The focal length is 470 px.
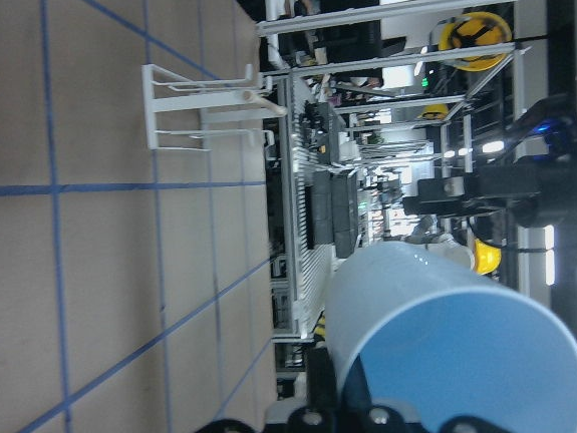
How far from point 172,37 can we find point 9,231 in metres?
0.518

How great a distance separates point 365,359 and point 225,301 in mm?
885

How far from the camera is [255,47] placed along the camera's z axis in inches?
55.92

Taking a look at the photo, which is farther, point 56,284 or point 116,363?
point 116,363

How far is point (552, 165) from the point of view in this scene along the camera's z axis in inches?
17.78

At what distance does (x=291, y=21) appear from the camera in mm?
1375

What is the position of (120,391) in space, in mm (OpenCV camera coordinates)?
(-226, 236, 634)

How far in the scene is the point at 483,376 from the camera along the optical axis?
174mm

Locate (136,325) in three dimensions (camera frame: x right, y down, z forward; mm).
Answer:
(-220, 158, 683)

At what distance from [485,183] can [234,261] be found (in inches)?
30.95

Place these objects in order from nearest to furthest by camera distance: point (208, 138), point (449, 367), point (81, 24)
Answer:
1. point (449, 367)
2. point (81, 24)
3. point (208, 138)

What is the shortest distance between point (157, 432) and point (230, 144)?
2.161ft

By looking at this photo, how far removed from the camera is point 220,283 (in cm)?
102.8

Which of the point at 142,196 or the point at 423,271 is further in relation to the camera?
the point at 142,196

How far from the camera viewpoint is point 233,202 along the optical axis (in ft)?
3.766

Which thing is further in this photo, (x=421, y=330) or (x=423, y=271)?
(x=421, y=330)

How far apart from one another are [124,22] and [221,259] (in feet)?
1.740

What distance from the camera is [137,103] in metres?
0.713

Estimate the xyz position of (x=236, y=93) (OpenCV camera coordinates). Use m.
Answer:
(-0.079, -0.186, 0.701)

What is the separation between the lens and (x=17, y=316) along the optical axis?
465 mm

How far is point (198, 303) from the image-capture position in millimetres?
904

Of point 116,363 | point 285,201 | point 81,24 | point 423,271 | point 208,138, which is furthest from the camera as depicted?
point 285,201

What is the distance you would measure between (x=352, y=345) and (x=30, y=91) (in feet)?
1.619
